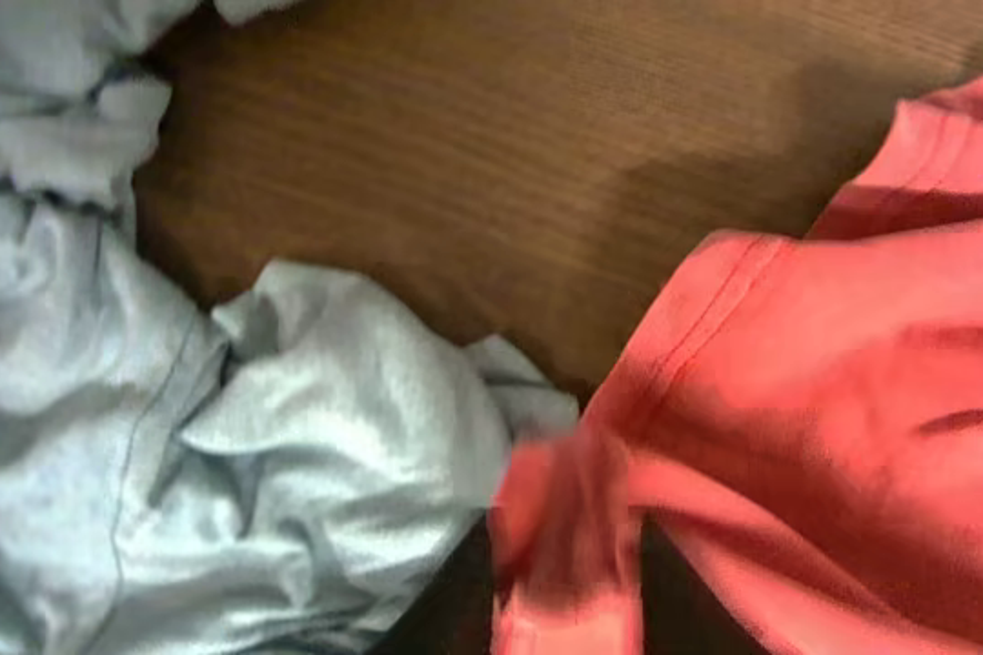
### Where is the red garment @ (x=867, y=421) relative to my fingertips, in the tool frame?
Right: 8.3 cm / down: 2.3 cm / forward: 6.6 cm

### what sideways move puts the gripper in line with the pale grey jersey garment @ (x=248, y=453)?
Left: 9.2 cm

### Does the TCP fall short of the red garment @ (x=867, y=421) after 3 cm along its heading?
Yes

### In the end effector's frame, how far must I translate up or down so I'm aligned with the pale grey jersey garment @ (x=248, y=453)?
Down: 3.4 cm

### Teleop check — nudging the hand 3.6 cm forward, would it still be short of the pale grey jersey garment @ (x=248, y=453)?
Yes

